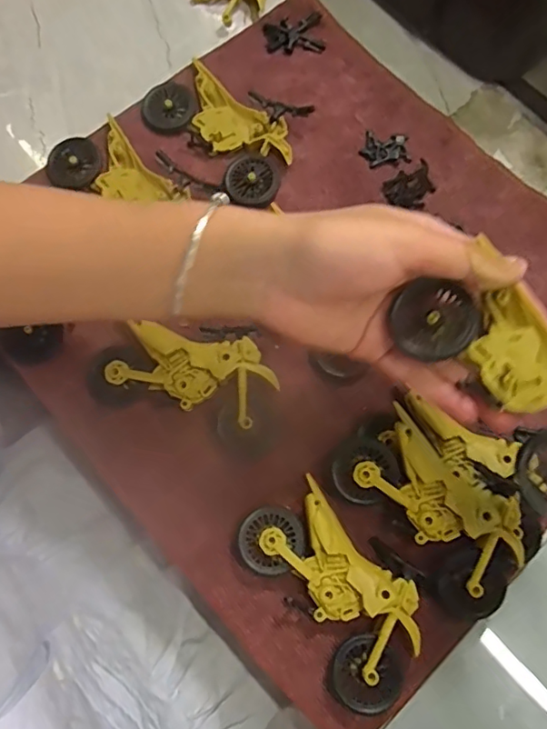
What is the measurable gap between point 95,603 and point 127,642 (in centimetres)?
3.2

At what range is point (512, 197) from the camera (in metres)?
0.37

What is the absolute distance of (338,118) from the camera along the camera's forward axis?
0.39 metres

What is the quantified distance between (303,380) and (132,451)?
113 millimetres

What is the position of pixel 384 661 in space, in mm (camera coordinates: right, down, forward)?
(59, 159, 287)

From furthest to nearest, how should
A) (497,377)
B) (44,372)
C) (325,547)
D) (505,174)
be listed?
(505,174)
(44,372)
(325,547)
(497,377)

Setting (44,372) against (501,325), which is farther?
(44,372)

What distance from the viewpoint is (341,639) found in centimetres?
29.3

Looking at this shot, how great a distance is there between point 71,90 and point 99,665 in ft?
1.27

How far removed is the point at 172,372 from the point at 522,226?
0.26 m

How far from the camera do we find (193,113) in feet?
1.24

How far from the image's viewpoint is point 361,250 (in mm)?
207

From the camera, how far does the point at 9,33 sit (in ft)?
1.32

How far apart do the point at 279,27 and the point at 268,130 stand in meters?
0.10

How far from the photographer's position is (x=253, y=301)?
22.9 cm

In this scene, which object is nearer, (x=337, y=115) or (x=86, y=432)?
(x=86, y=432)

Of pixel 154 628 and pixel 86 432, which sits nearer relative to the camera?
pixel 86 432

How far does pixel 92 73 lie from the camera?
397mm

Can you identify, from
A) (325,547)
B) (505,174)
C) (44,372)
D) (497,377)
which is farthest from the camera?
(505,174)

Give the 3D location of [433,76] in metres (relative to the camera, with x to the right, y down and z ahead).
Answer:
(0.121, -0.216, 0.404)

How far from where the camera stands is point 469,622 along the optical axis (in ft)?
0.99

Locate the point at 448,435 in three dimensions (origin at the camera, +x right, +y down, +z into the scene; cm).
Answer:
(10.3, 4.2, 31.6)

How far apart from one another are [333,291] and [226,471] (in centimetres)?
15.2
